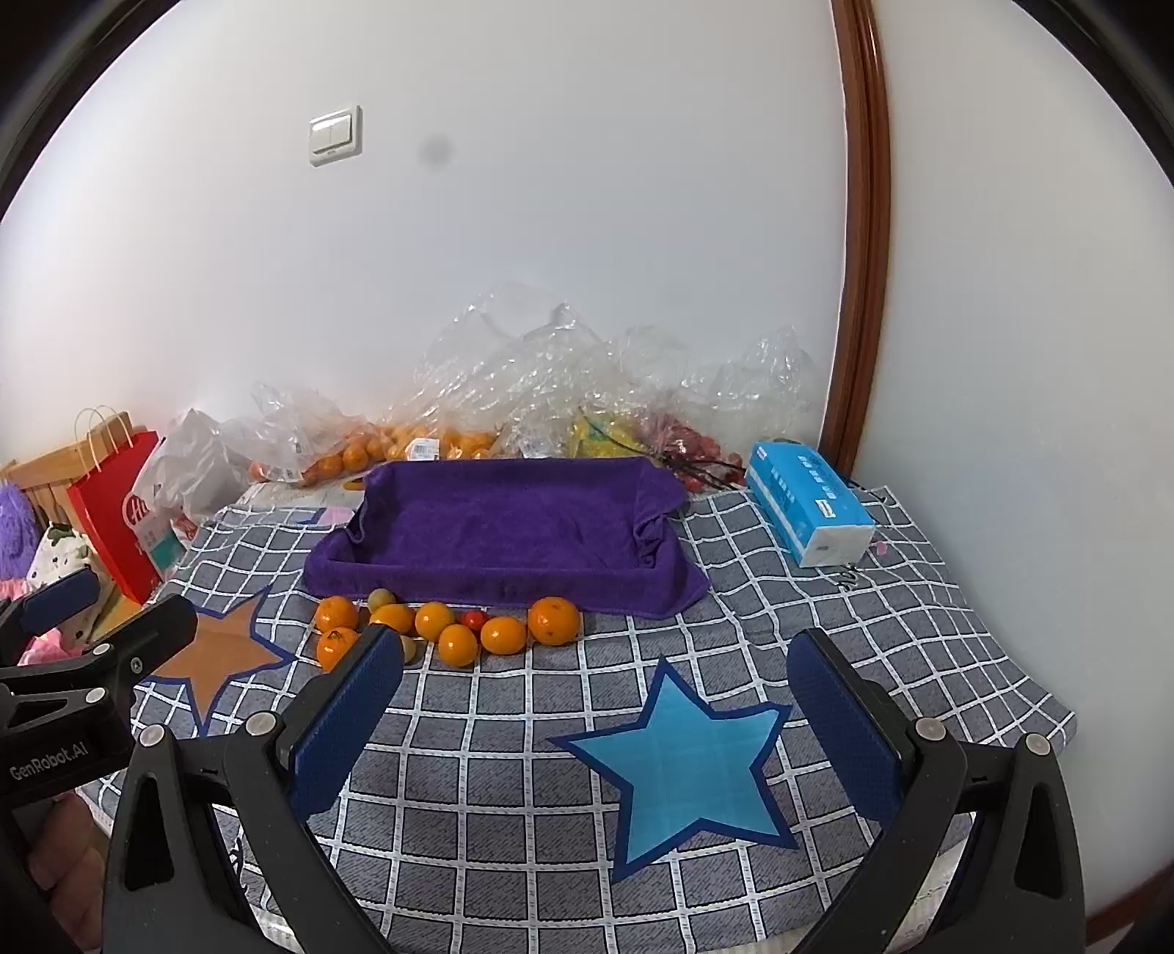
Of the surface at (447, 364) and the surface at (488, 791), the surface at (447, 364) is higher.
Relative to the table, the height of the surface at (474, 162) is 0.410 m.
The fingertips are 0.188 m off the table.
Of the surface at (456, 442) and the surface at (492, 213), the surface at (456, 442) is lower.
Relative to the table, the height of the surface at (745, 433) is 0.026 m.
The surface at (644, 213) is 0.324 m above the table.
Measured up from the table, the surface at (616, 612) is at 0.000 m.
